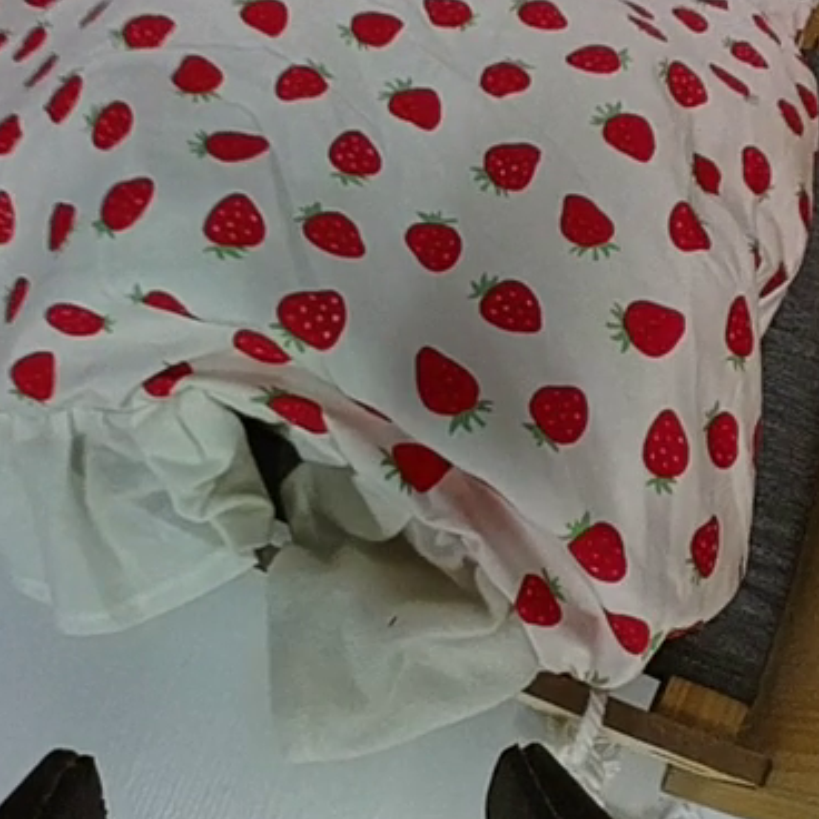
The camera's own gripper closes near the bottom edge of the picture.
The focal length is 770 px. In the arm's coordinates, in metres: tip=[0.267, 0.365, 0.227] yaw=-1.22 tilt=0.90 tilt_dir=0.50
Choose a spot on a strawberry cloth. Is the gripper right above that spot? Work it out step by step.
Strawberry cloth: at (430, 188)
Where the gripper would land: (372, 756)
Offset right in the picture ≈ 0.027 m
Offset up in the picture ≈ 0.150 m
Picture right, in the arm's axes = (cos(yaw), sin(yaw)) = (cos(-1.22), sin(-1.22)) = (0.344, -0.939)
Picture up, in the arm's axes = (-sin(yaw), cos(yaw)) = (0.939, 0.344)
Move = offset right * picture right + offset up * picture up = 0.027 * (0.344, -0.939) + 0.150 * (0.939, 0.344) = (0.150, 0.026) m
New position = tip + move = (0.267, 0.365) + (0.150, 0.026) = (0.417, 0.391) m
Distance to move = sqrt(0.150^2 + 0.026^2) = 0.152 m
Lined up (within 0.02 m)? 0.152 >= 0.02, so no
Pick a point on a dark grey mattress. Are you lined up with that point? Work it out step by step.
Dark grey mattress: at (811, 332)
Where the gripper would land: (372, 756)
Offset right in the picture ≈ 0.176 m
Offset up in the picture ≈ 0.134 m
Picture right, in the arm's axes = (cos(yaw), sin(yaw)) = (cos(-1.22), sin(-1.22)) = (0.344, -0.939)
Picture up, in the arm's axes = (-sin(yaw), cos(yaw)) = (0.939, 0.344)
Move = offset right * picture right + offset up * picture up = 0.176 * (0.344, -0.939) + 0.134 * (0.939, 0.344) = (0.186, -0.119) m
New position = tip + move = (0.267, 0.365) + (0.186, -0.119) = (0.453, 0.246) m
Distance to move = sqrt(0.186^2 + (-0.119)^2) = 0.221 m
Lined up (within 0.02 m)? 0.221 >= 0.02, so no
